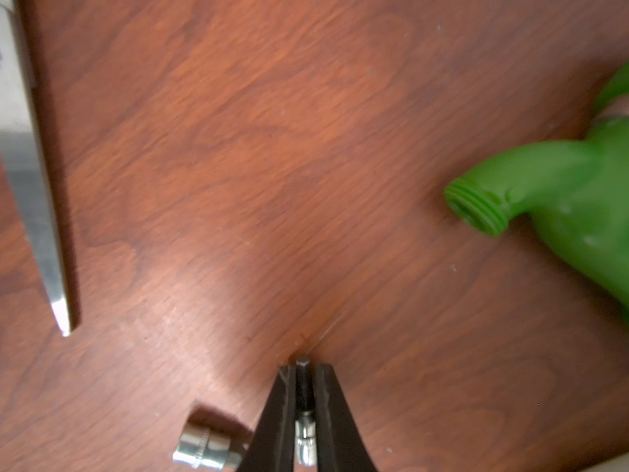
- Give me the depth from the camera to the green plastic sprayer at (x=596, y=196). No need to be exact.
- 8 cm.
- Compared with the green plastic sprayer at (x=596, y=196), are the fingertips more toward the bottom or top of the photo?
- Bottom.
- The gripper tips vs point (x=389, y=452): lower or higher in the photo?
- Higher.
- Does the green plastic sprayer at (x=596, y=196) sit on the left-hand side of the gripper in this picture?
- No.
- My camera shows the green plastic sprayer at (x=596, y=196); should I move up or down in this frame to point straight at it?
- Up.
